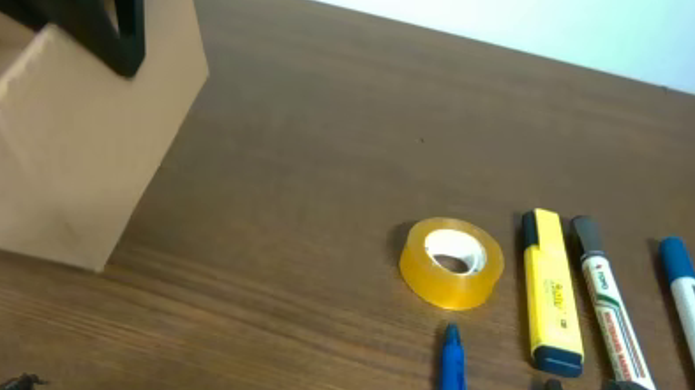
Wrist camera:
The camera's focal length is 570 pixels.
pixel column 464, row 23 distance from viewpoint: 59.5 centimeters.
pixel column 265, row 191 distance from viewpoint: 35.8 centimeters.
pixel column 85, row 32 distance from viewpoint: 19.7 centimeters.
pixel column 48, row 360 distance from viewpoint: 24.5 centimeters.
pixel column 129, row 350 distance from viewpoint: 25.8 centimeters.
